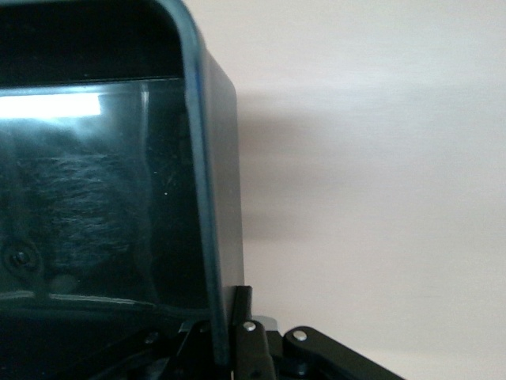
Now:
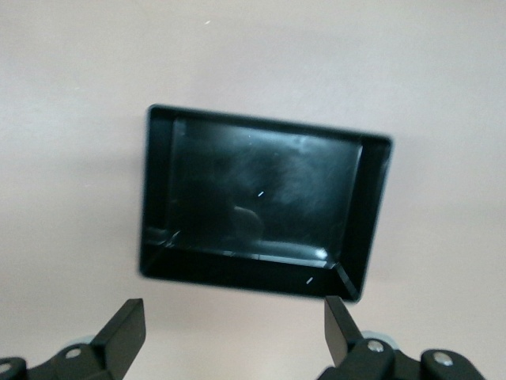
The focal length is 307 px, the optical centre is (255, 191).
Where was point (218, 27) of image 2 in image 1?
out of view
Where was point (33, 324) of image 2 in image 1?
out of view
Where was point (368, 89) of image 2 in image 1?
out of view
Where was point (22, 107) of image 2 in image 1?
out of view
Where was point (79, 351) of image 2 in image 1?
on the gripper
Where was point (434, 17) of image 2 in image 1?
out of view
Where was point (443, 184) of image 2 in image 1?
out of view
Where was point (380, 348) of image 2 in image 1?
on the gripper
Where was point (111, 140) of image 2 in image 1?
hidden
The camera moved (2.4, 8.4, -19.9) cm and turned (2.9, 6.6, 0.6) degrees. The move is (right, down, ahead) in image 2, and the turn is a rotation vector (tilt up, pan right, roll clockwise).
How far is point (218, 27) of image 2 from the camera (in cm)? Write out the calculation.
Match in image 1: out of view, so can't triangulate
Depth: about 46.0 cm
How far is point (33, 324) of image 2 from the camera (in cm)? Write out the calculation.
Match in image 1: out of view, so can't triangulate
Depth: about 57.1 cm
